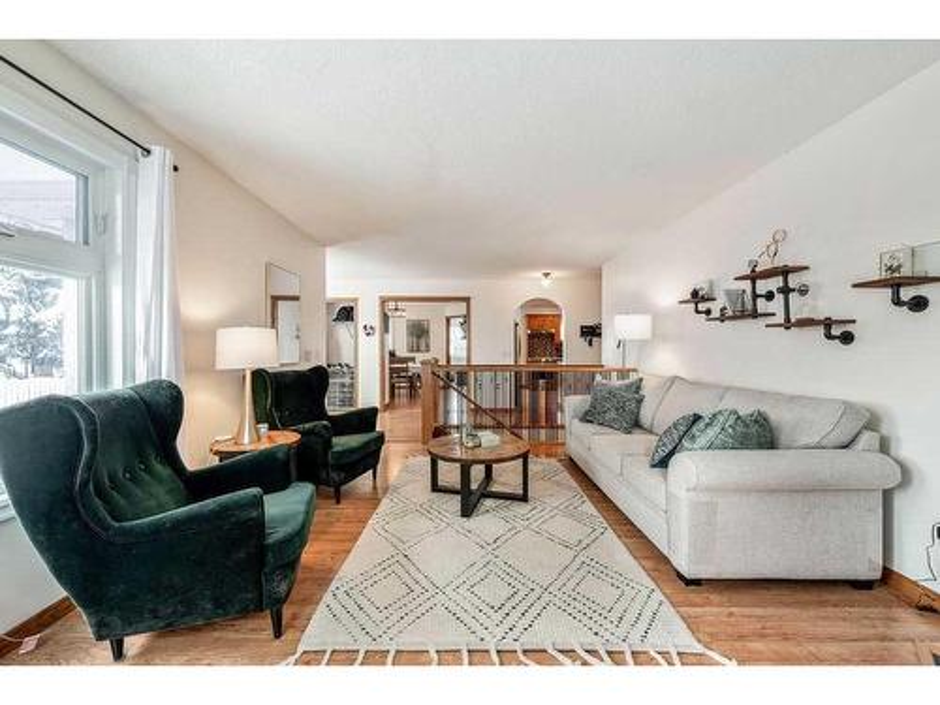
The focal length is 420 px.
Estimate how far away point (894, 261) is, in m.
1.911
